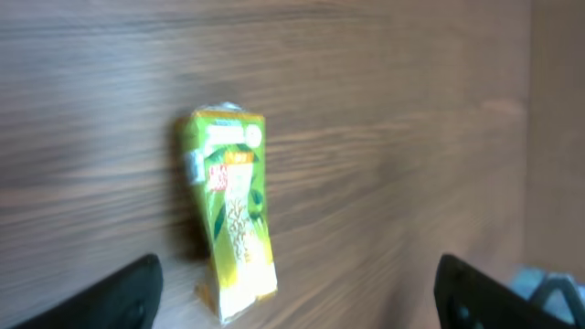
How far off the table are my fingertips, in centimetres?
15.2 cm
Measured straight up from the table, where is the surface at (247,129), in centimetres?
4.2 cm
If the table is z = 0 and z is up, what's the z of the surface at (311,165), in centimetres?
0.0 cm
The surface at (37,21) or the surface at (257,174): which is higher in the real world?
the surface at (257,174)
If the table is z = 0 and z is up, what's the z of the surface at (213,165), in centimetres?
4.5 cm
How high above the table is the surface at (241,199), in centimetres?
4.5 cm
